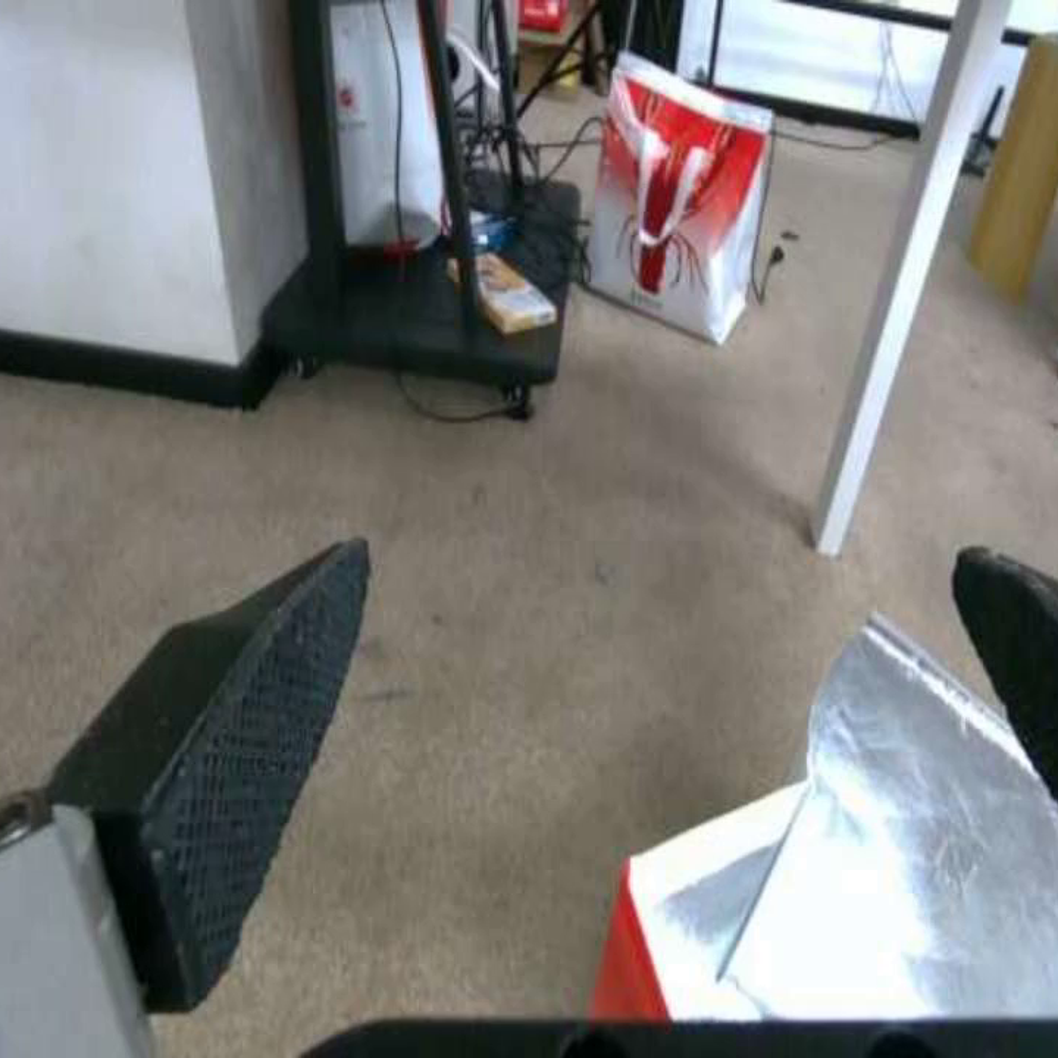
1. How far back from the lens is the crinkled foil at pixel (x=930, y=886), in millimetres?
368 mm
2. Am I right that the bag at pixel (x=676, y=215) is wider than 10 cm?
yes
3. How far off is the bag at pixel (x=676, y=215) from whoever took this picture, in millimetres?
1228 mm
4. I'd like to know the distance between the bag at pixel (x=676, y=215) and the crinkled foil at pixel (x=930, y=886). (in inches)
40.3 in
